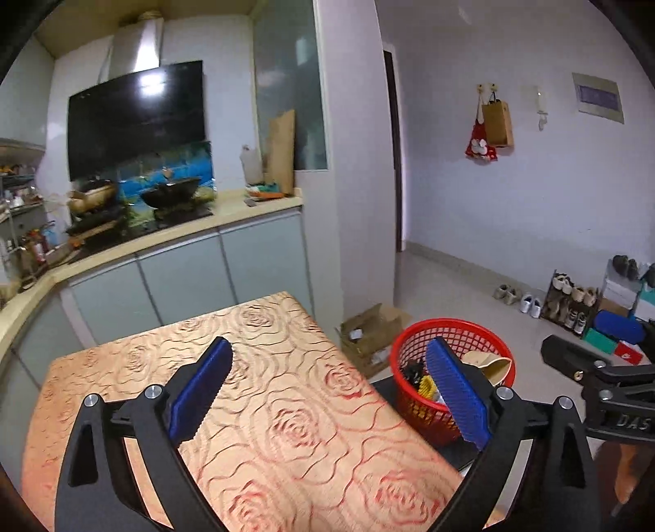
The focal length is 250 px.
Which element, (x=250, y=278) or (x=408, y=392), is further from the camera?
(x=250, y=278)

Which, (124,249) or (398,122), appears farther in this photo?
(398,122)

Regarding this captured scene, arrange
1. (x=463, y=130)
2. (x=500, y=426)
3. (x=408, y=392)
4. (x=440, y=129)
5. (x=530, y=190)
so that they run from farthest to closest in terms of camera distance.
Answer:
(x=440, y=129) → (x=463, y=130) → (x=530, y=190) → (x=408, y=392) → (x=500, y=426)

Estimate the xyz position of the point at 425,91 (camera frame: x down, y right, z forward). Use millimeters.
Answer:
(-1557, 842, 1639)

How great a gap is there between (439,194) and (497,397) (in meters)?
2.240

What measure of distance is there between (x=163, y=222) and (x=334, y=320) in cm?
91.8

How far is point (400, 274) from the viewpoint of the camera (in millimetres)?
2014

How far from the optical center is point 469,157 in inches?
62.61

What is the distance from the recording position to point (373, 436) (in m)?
0.235

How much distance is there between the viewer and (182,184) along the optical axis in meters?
0.928

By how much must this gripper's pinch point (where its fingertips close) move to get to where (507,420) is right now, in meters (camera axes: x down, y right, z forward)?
(0.010, 0.054, -0.079)

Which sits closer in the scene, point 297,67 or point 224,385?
point 224,385

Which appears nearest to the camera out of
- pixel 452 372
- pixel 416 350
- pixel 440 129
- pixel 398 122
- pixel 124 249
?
pixel 452 372

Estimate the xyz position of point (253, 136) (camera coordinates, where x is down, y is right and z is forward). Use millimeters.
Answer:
(-840, -455, 1358)

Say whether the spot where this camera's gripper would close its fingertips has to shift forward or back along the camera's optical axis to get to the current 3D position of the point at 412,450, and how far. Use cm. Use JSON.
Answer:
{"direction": "forward", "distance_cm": 7.9}

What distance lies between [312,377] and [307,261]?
91.8 cm

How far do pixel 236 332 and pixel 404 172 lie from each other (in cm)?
223.6

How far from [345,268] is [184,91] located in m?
1.282

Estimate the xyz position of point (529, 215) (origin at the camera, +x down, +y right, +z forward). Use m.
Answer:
(-0.397, 1.427, 1.330)

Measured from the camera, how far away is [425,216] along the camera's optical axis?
2183mm

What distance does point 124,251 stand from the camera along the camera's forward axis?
2.400 ft

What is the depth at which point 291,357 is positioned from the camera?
363 millimetres

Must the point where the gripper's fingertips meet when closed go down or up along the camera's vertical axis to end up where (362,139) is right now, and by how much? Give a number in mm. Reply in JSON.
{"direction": "up", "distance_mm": 531}

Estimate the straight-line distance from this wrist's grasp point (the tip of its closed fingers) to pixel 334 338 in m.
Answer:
1.153

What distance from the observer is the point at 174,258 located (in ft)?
2.828

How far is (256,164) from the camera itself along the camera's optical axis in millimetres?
1358

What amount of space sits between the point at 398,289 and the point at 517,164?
1.306 m
